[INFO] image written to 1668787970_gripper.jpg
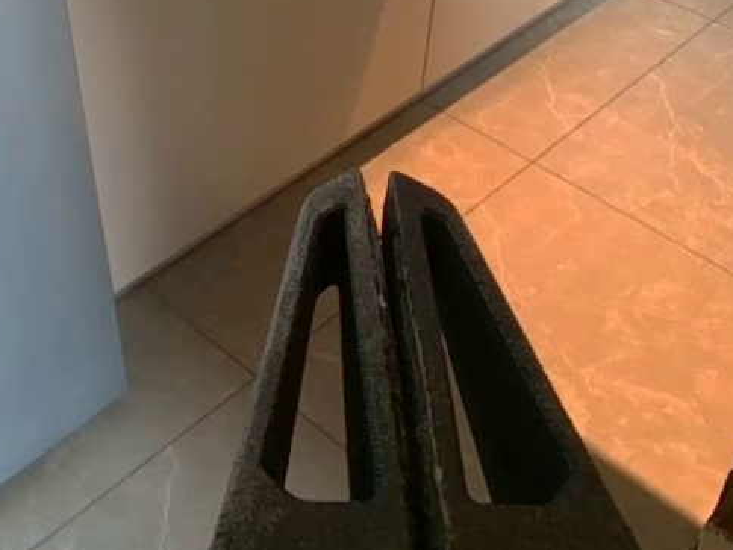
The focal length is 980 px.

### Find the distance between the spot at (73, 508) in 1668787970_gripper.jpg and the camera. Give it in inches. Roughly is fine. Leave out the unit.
43

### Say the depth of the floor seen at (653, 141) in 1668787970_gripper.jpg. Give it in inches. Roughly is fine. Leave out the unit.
63

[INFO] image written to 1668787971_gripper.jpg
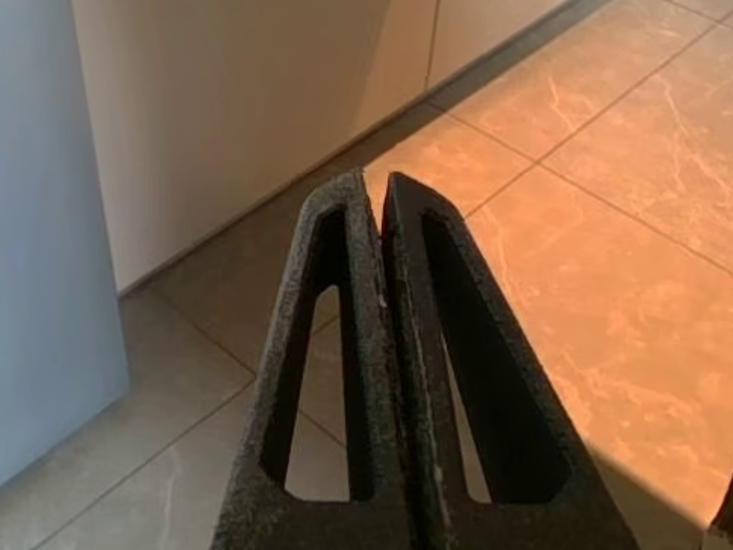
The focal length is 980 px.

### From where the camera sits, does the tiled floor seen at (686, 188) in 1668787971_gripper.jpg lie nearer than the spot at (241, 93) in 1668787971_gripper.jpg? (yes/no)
No

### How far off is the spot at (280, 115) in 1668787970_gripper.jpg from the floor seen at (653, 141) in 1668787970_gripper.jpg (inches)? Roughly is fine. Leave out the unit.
26

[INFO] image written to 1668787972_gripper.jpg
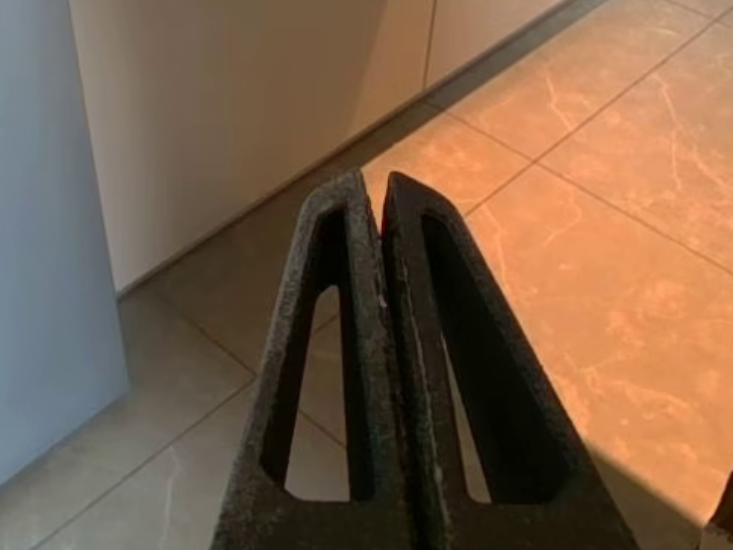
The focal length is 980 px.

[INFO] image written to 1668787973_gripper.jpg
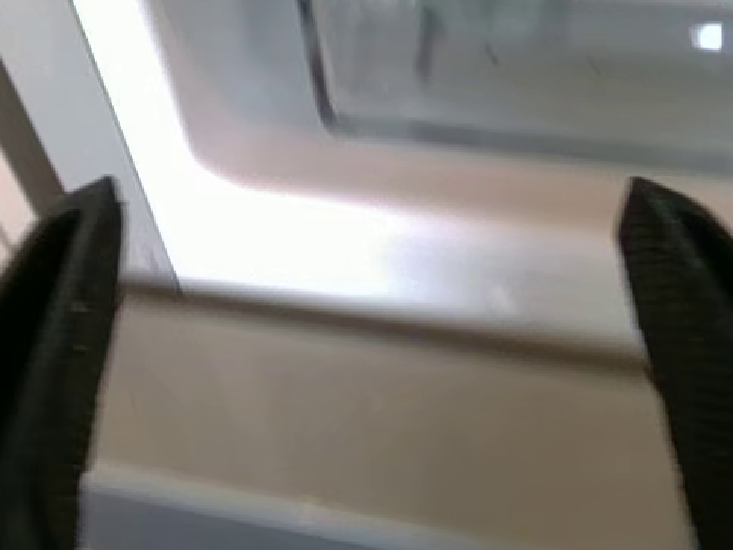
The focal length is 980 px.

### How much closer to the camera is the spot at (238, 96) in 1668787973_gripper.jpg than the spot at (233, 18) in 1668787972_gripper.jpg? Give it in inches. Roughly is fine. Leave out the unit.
32

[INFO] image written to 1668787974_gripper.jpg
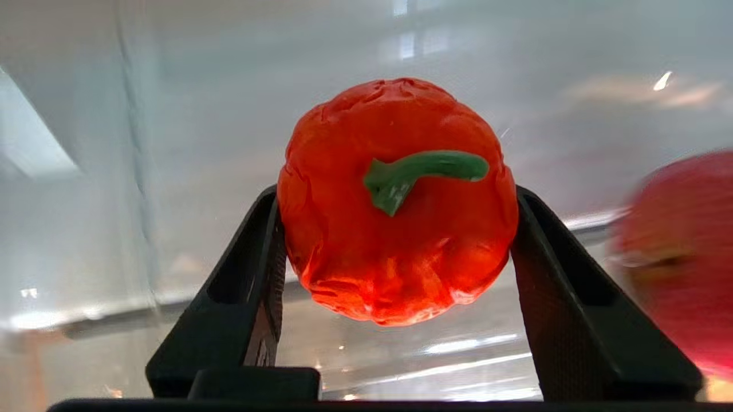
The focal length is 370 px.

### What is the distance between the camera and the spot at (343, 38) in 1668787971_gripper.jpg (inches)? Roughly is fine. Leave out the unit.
49

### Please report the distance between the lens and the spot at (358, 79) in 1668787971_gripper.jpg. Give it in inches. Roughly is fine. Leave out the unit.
52

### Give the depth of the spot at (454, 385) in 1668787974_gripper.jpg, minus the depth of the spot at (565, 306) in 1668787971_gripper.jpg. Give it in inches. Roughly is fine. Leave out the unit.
-44

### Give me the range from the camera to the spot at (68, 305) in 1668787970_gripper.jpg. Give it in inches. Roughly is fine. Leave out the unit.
39

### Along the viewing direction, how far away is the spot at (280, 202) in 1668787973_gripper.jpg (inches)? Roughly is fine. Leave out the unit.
10

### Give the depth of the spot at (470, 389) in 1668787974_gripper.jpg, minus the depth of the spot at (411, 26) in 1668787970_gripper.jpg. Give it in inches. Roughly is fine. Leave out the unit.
-45

